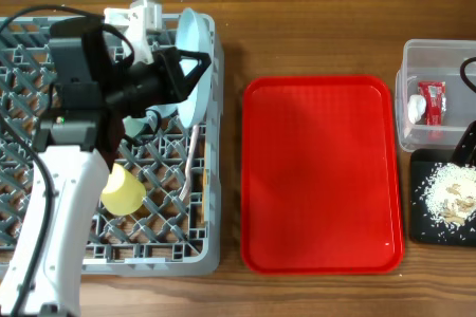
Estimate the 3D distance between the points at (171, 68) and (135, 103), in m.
0.06
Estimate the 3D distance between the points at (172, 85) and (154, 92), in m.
0.03
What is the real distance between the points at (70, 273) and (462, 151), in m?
0.53
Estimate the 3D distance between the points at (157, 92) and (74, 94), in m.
0.11
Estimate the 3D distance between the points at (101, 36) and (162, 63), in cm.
8.5
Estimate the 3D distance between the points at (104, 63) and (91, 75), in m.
0.03
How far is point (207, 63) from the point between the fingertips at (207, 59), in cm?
0.9
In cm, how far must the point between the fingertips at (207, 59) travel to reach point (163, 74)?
10.5
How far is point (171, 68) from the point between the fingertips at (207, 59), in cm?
10.7
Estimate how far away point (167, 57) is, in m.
0.60
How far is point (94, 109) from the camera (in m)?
0.52
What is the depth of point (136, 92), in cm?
60.1
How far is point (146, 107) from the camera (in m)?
0.63
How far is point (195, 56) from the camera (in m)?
0.68
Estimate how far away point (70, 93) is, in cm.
54.2
